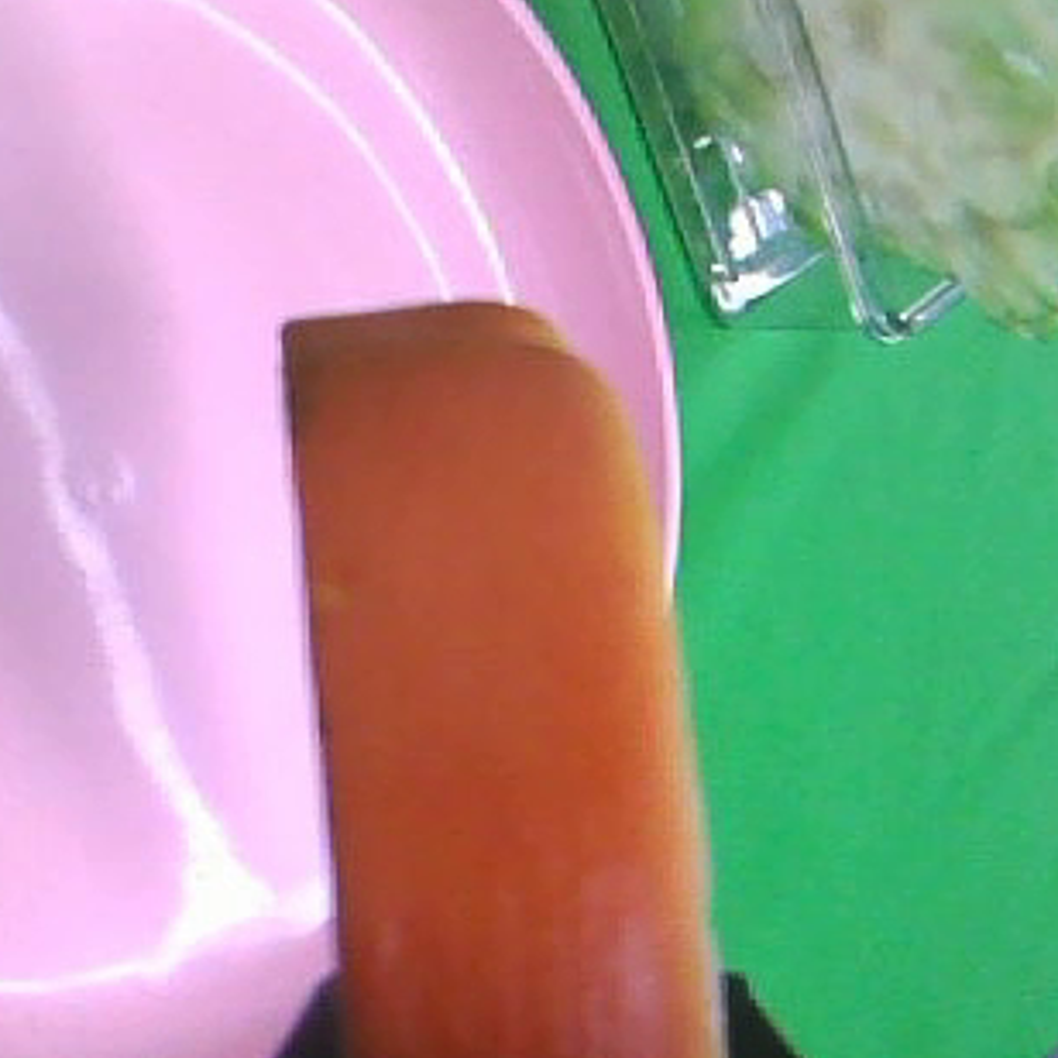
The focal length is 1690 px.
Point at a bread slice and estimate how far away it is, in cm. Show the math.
Position in the image: (513, 802)
Endpoints: (340, 941), (707, 913)
Span in the image = √((707 - 340)² + (941 - 913)²) = 368 px
Actual span ≈ 1.8 cm
Depth = focal length · actual span / span in the image = 1690 · 1.8 / 368 = 8.3 cm
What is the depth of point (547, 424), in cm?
8.8
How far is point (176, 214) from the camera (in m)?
0.27
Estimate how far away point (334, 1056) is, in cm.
10.1
